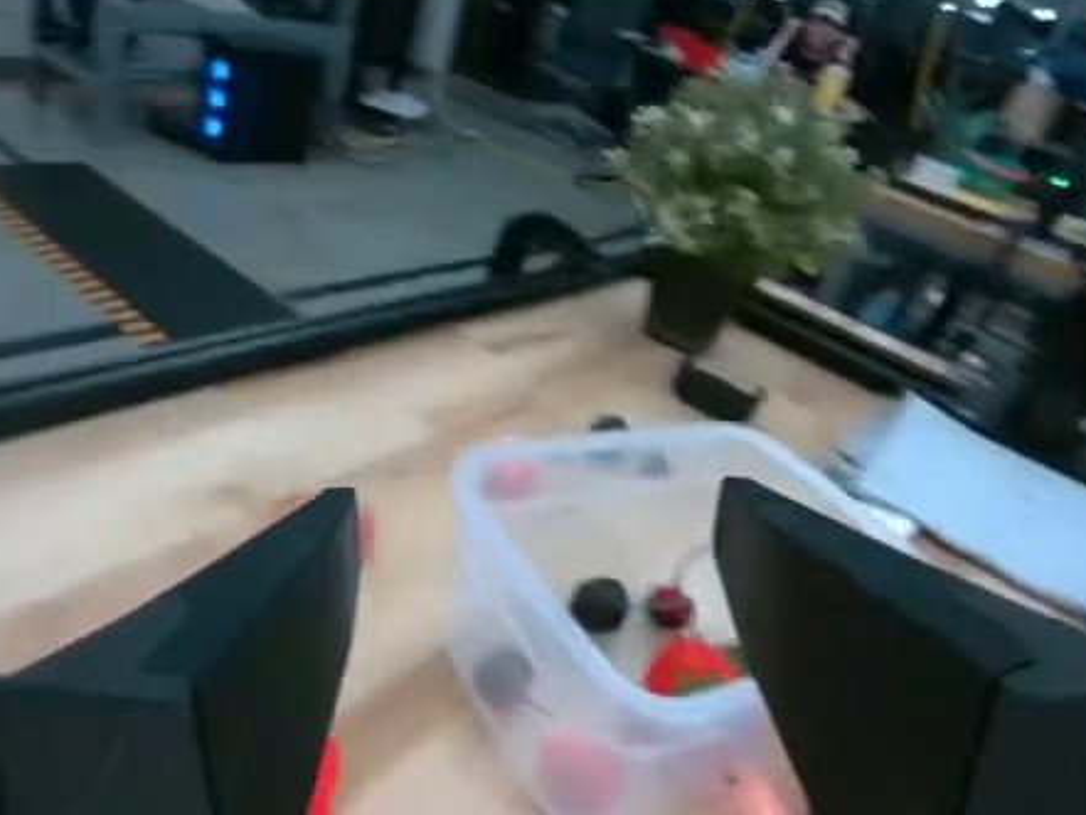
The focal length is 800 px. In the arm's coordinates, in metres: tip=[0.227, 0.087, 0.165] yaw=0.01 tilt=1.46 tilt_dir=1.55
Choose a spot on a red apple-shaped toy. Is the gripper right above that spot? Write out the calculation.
Red apple-shaped toy: at (582, 766)
Going straight down, the gripper lands: below the image
Error right in the image ≈ 0.068 m
Error up in the image ≈ 0.072 m
Image right, in the arm's axes = (cos(yaw), sin(yaw)) = (cos(0.01), sin(0.01)) = (1.000, 0.010)
Image up, in the arm's axes = (-sin(yaw), cos(yaw)) = (-0.010, 1.000)
Move = error right * image right + error up * image up = 0.068 * (1.000, 0.010) + 0.072 * (-0.010, 1.000) = (0.067, 0.073) m
New position = tip + move = (0.227, 0.087) + (0.067, 0.073) = (0.294, 0.160) m
Length of the move = sqrt(0.067^2 + 0.073^2) = 0.099 m
Lined up (within 0.02 m)? 0.099 >= 0.02, so no
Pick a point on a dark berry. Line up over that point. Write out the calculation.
Dark berry: at (597, 604)
Going straight down, the gripper lands: below the image
Error right in the image ≈ 0.095 m
Error up in the image ≈ 0.170 m
Image right, in the arm's axes = (cos(yaw), sin(yaw)) = (cos(0.01), sin(0.01)) = (1.000, 0.010)
Image up, in the arm's axes = (-sin(yaw), cos(yaw)) = (-0.010, 1.000)
Move = error right * image right + error up * image up = 0.095 * (1.000, 0.010) + 0.170 * (-0.010, 1.000) = (0.093, 0.171) m
New position = tip + move = (0.227, 0.087) + (0.093, 0.171) = (0.320, 0.258) m
Length of the move = sqrt(0.093^2 + 0.171^2) = 0.195 m
Lined up before the move (within 0.02 m)? 0.195 >= 0.02, so no
